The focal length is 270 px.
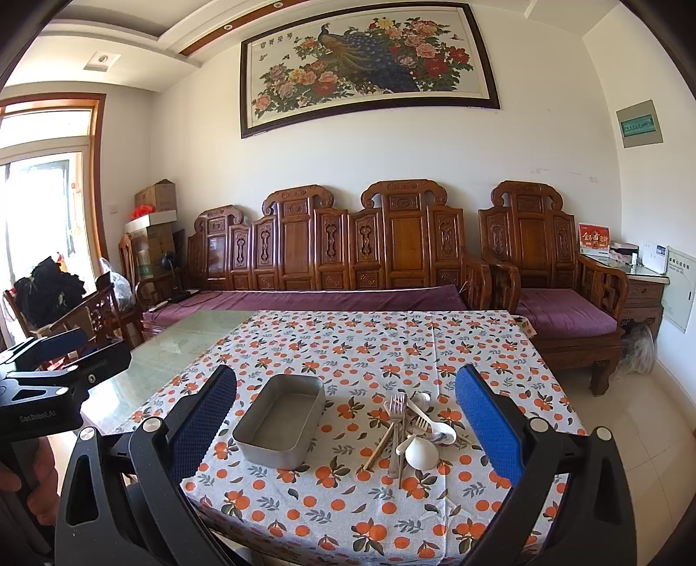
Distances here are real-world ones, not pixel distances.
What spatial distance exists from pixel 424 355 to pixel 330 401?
28.3 cm

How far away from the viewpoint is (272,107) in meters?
1.537

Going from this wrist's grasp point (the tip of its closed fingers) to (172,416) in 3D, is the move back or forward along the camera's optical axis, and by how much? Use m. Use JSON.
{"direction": "back", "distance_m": 0.058}

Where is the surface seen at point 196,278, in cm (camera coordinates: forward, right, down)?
(199.7, -125.9, -12.6)

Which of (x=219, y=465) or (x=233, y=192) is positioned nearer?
(x=219, y=465)

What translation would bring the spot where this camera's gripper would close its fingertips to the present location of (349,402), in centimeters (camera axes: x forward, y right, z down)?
(40.3, 0.4, 19.0)

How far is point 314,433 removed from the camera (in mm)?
448

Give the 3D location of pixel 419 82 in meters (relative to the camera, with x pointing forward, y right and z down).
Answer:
(1.261, 0.460, -1.342)

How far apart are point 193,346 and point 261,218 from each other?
121.4 centimetres

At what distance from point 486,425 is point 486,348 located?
2.206ft

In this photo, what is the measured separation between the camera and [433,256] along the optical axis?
59.34 inches

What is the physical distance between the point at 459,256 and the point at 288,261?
1092mm

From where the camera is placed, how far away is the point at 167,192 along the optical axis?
188.1 cm

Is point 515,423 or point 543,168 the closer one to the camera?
point 515,423

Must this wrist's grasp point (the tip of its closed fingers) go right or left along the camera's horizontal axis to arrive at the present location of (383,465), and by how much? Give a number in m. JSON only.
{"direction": "right", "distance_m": 0.059}

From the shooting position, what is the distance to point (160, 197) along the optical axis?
181.3 centimetres

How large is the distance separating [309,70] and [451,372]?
6.543ft

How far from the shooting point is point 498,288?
42.39 inches

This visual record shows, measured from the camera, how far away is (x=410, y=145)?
56.77 inches

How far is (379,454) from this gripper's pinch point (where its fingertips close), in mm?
356

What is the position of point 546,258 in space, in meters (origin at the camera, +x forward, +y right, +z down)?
(1.298, 1.220, -0.217)

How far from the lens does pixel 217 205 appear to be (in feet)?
6.231

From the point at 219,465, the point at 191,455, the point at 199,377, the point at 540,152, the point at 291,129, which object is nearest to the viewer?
the point at 191,455

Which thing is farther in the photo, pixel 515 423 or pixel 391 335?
pixel 391 335

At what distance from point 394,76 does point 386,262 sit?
1.251 metres

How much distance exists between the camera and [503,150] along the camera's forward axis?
4.219ft

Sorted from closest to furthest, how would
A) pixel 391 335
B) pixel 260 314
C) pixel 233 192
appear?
pixel 391 335 → pixel 260 314 → pixel 233 192
